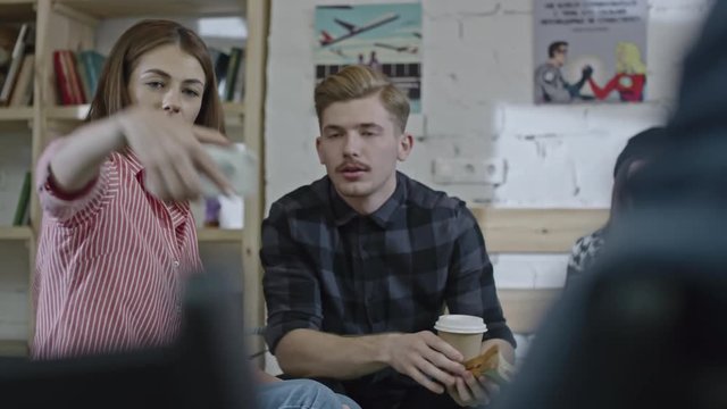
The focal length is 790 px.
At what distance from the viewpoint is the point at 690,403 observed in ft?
0.77

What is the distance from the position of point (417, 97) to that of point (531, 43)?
0.37m

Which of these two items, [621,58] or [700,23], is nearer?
[700,23]

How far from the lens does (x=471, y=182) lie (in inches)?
93.4

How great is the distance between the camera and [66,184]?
822 millimetres

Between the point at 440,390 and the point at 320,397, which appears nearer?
the point at 320,397

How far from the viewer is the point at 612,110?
232cm

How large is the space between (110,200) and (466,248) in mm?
730

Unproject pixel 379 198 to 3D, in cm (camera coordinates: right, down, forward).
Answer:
(3, -1, 153)

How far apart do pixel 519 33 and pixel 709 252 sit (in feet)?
7.30

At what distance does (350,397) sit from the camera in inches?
54.7

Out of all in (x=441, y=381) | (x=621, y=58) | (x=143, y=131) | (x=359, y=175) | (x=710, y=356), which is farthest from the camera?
(x=621, y=58)

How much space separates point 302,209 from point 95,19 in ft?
5.40

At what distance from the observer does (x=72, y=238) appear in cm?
100

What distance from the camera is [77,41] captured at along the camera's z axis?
272 cm

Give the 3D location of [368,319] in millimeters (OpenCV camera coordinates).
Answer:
(9, 212, 1463)

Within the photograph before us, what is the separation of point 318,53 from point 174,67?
4.05 ft

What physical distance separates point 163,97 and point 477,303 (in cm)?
68

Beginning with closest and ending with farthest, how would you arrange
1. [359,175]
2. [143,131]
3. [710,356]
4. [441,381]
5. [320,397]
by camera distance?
[710,356] → [143,131] → [320,397] → [441,381] → [359,175]

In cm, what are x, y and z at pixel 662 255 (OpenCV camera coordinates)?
(9, 1, 23)

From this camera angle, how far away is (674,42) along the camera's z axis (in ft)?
0.97

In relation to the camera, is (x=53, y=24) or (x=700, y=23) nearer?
(x=700, y=23)

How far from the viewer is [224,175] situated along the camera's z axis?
598 mm
